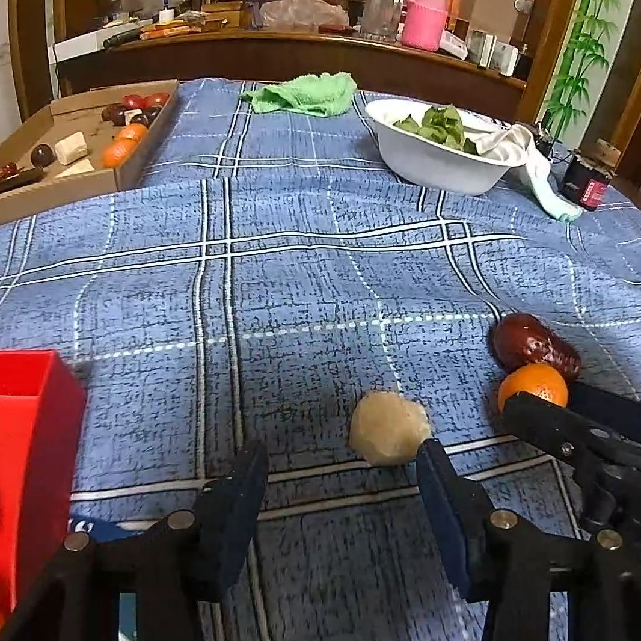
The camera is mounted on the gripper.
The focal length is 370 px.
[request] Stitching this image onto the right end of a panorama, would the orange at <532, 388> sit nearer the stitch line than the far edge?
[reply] no
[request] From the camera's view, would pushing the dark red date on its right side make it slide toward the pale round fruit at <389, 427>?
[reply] yes
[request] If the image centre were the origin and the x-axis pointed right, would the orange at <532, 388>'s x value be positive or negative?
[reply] positive
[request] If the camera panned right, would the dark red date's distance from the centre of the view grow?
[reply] no
